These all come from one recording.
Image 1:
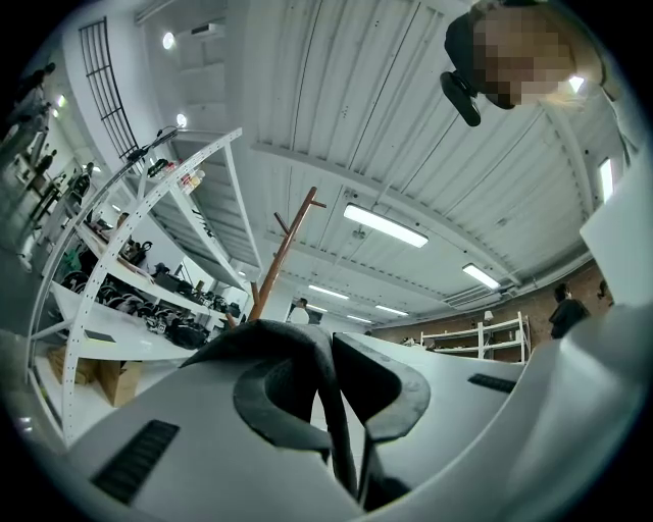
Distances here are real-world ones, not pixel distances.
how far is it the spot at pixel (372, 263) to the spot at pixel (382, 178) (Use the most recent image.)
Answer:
Approx. 1.99 m
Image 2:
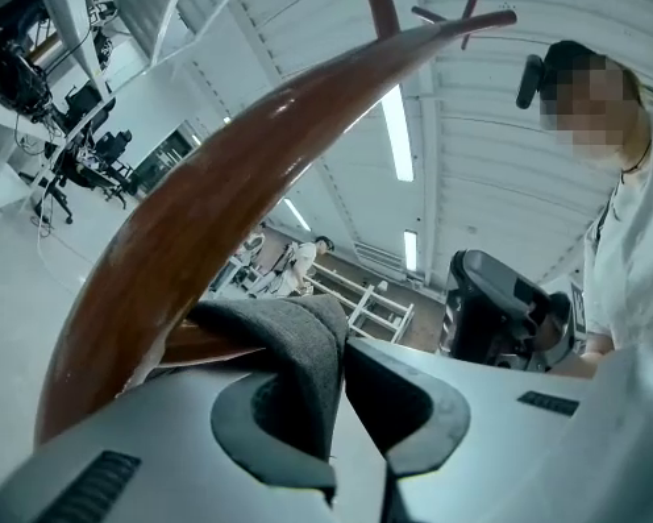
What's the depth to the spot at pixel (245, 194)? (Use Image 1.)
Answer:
Approx. 2.48 m
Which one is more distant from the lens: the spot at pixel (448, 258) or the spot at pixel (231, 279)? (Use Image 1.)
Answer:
The spot at pixel (448, 258)
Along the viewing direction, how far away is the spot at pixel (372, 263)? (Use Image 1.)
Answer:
Approx. 3.33 m
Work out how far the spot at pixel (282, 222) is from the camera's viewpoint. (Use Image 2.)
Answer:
Approx. 5.32 m
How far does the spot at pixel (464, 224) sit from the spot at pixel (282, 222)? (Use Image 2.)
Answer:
Approx. 4.32 m
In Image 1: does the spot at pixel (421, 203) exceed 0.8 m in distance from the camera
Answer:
Yes
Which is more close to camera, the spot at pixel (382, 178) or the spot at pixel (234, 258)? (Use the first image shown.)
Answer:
The spot at pixel (382, 178)
